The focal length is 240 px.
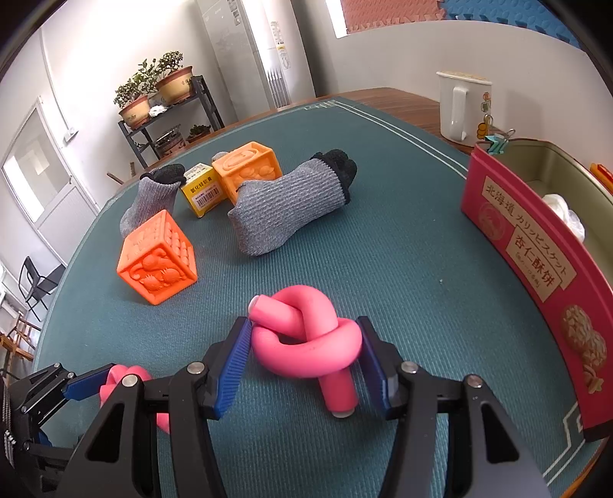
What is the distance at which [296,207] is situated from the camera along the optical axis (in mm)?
164

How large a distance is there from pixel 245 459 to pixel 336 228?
173mm

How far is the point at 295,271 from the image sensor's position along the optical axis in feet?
0.547

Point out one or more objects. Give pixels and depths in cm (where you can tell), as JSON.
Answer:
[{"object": "white plastic wad", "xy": [563, 214]}, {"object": "red biscuit tin", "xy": [536, 264]}, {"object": "small yellow box", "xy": [202, 189], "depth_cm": 23.9}, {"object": "plant shelf", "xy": [161, 115], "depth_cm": 104.2}, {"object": "white mug", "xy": [463, 109], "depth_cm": 19.0}, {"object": "clip", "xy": [498, 143]}]

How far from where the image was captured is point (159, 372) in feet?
0.446

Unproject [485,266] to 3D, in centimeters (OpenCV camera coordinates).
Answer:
(12.7, 0.4, 12.6)

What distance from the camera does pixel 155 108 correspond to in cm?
101.7

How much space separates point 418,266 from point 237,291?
0.423 ft

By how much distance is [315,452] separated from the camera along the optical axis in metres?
0.088

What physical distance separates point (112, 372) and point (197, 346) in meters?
0.070

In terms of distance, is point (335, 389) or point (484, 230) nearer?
point (335, 389)

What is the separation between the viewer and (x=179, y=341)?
0.151 m

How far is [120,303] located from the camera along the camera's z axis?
19.8 cm

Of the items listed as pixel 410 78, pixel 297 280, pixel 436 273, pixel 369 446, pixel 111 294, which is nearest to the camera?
pixel 369 446

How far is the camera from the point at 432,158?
22.4cm

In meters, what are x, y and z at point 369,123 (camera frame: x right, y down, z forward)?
(0.113, -0.230, 0.334)

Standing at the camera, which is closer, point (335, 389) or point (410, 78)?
point (335, 389)

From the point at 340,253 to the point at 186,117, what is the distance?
1761 mm
